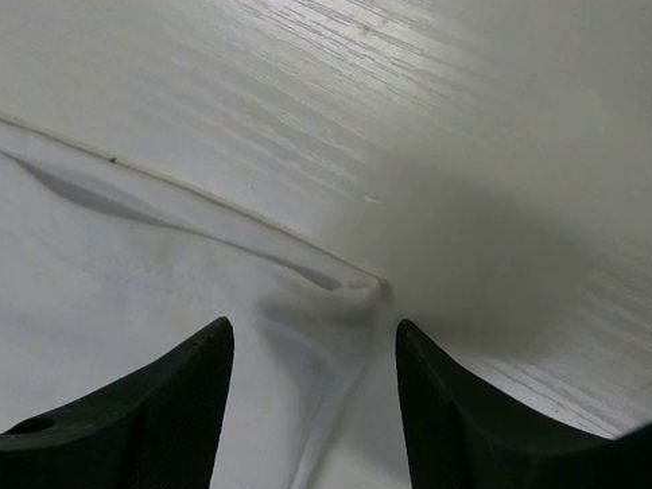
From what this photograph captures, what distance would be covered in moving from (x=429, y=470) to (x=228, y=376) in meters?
0.06

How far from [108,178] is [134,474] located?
11.2 centimetres

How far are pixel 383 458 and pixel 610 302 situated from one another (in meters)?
0.08

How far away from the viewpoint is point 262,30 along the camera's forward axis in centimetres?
13.5

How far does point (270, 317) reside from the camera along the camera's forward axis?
162 millimetres

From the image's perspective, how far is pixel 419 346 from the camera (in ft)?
0.38

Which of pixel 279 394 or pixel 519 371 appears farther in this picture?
pixel 279 394

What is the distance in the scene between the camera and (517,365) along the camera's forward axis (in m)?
0.14

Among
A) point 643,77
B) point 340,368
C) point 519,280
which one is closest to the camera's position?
point 643,77

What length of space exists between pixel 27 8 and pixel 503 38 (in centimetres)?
13.5

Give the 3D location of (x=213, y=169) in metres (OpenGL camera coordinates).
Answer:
(-0.032, 0.021, -0.153)

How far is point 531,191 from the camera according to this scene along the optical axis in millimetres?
125

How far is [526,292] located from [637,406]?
0.136ft

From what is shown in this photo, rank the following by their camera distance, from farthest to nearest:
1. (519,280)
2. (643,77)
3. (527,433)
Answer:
(519,280) > (643,77) > (527,433)

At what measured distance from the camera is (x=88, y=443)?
0.209ft

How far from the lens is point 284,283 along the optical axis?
157 millimetres

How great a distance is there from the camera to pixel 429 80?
12.5cm

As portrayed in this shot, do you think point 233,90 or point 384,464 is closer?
point 233,90

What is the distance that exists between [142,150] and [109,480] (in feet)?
0.37

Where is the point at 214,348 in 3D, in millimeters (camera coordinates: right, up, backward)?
(-26, -24, -123)

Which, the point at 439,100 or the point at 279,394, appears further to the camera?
the point at 279,394

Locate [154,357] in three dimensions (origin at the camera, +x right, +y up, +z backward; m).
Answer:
(-0.060, -0.040, -0.184)

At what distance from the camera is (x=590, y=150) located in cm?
11.8
